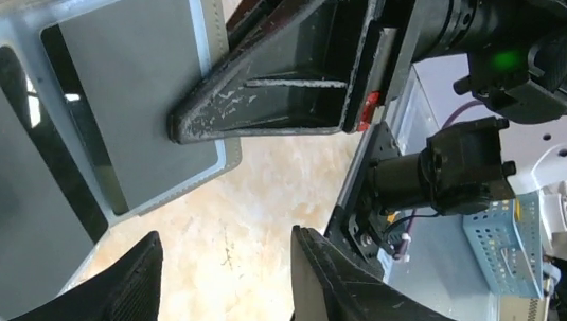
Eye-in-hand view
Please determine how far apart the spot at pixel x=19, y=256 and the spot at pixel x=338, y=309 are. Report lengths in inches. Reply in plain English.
My estimate is 4.2 inches.
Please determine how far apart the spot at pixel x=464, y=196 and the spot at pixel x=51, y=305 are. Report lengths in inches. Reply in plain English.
My estimate is 17.6 inches.
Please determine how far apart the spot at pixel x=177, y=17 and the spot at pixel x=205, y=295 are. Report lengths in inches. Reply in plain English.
My estimate is 8.0 inches.
